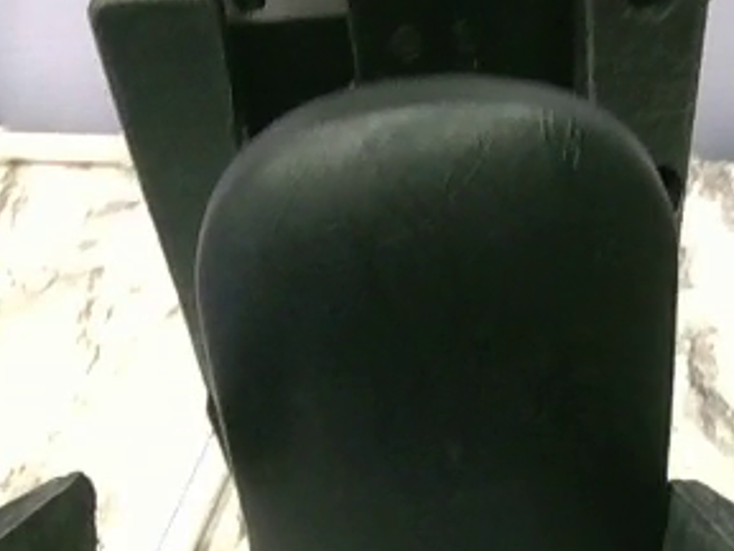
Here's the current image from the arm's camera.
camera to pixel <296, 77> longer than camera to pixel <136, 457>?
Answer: no
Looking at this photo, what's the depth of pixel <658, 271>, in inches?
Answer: about 4.8 in
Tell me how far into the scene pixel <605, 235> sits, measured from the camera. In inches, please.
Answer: about 4.6 in
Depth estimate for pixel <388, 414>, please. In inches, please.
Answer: about 4.8 in
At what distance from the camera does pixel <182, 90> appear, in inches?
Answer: about 6.9 in
